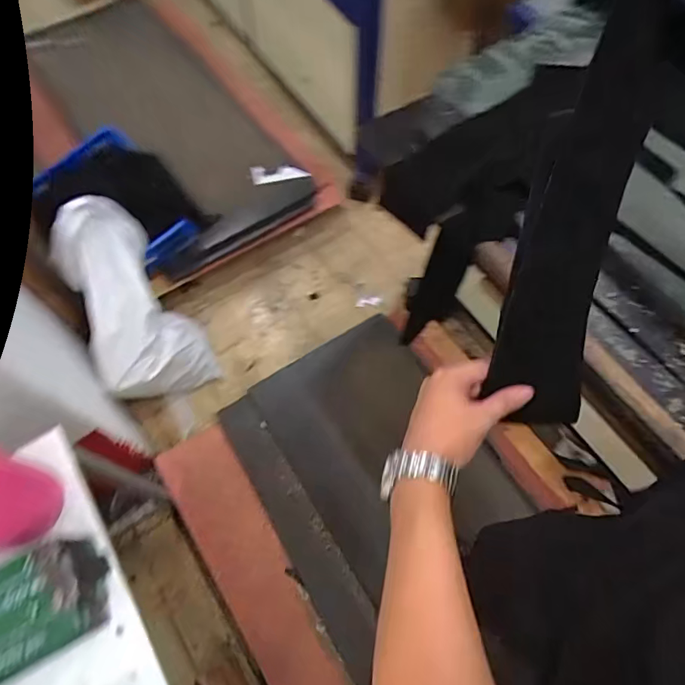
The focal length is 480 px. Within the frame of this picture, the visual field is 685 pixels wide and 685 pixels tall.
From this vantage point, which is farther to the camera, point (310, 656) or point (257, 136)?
point (257, 136)

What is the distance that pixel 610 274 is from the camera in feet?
1.929

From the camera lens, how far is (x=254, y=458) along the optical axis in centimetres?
137.3

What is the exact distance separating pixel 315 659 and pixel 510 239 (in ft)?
3.865

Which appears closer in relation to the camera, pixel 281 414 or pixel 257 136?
pixel 281 414

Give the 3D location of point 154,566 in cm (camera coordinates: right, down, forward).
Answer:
(-53.4, 63.7, 135.9)

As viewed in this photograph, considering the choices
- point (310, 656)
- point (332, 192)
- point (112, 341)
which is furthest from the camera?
point (332, 192)

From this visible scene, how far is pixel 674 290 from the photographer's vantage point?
0.569m

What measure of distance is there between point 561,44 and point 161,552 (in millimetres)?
1494

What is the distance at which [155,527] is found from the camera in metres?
1.377

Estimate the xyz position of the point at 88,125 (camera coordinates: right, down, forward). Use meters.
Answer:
(-0.996, -0.851, 1.875)

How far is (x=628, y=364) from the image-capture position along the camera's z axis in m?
0.550

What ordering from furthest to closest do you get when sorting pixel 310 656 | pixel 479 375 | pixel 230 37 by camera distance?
pixel 230 37, pixel 310 656, pixel 479 375

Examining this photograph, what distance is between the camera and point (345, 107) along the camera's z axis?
5.841 feet

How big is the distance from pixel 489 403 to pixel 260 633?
45.32 inches

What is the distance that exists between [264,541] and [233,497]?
15.0 cm

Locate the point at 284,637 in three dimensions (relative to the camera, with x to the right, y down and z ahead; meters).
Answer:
(-0.154, 0.779, 1.265)

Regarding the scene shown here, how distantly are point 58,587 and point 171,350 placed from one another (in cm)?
91.3

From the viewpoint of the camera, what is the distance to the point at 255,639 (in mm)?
1275

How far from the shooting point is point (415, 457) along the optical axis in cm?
40.0

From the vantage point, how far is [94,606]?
68.5cm

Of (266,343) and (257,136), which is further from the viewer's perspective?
(257,136)

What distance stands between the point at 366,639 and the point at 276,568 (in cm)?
29.2
